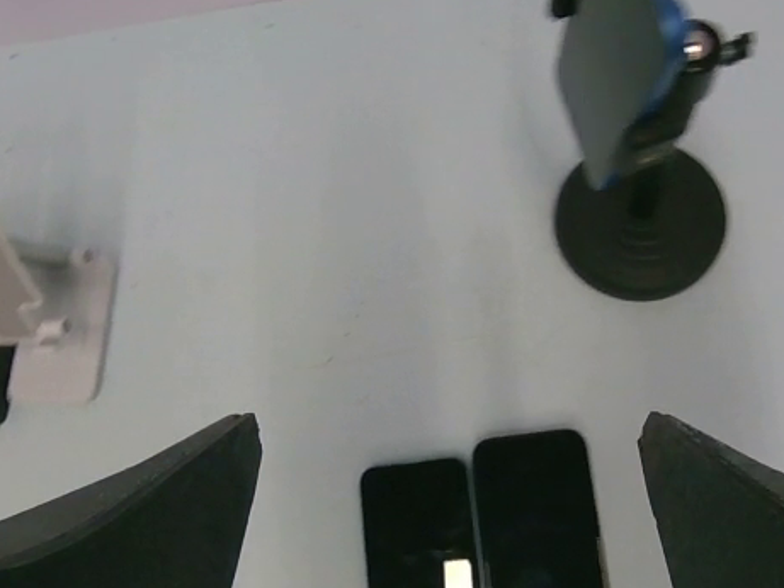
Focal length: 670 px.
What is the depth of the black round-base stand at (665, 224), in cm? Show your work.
Real span ≈ 10.6 cm
Edges: (559, 242), (725, 215)
Span in pixels = sqrt((725 - 559)^2 + (242 - 215)^2) = 168 px
Depth = focal length * real span / span in pixels = 670 * 10.6 / 168 = 42.3 cm
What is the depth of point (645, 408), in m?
0.41
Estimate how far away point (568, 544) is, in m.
0.39
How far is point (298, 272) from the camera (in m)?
0.46
